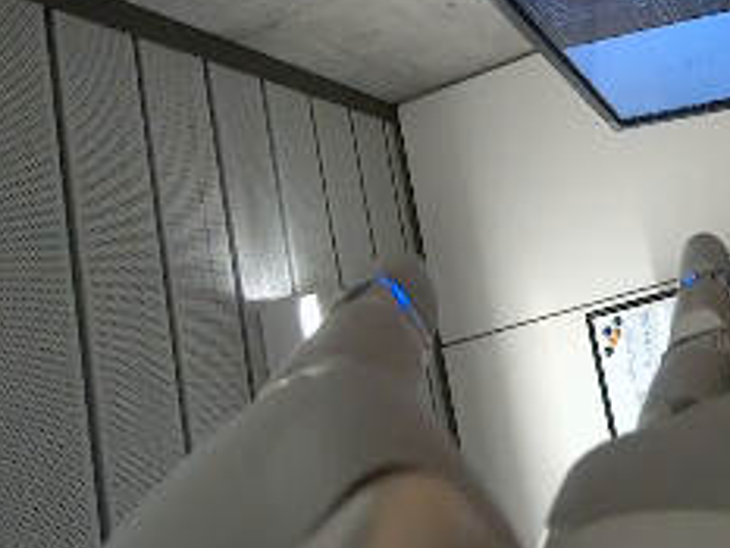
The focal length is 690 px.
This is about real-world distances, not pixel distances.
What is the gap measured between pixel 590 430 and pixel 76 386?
4.692ft

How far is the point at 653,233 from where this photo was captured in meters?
2.15

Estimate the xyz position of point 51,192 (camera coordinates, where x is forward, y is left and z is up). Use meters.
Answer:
(1.694, 0.575, 0.162)

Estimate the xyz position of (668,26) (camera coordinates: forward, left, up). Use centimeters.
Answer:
(77.6, -36.3, 28.1)

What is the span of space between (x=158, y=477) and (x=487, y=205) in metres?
1.29

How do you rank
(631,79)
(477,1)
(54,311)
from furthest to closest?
(477,1), (54,311), (631,79)

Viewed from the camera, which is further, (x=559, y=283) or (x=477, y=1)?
(x=559, y=283)

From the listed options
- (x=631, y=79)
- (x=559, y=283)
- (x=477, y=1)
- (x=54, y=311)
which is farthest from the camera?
(x=559, y=283)

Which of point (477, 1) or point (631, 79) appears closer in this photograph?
point (631, 79)

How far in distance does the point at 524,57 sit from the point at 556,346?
37.61 inches

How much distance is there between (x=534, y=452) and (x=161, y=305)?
1251mm

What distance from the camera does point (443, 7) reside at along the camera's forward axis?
2.05m

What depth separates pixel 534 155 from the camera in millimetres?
2406

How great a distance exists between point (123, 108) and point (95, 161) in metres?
0.15

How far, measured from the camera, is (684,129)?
208.4 centimetres

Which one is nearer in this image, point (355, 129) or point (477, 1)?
point (477, 1)

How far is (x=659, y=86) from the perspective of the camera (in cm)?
93.0

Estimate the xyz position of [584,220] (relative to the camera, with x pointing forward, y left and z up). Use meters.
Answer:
(2.295, -0.734, 0.161)

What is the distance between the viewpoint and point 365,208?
2475 millimetres

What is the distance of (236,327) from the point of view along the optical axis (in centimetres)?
197.3

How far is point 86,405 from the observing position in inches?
64.79

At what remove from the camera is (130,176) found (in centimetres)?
183.5

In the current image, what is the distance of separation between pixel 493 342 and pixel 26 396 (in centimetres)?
137.9
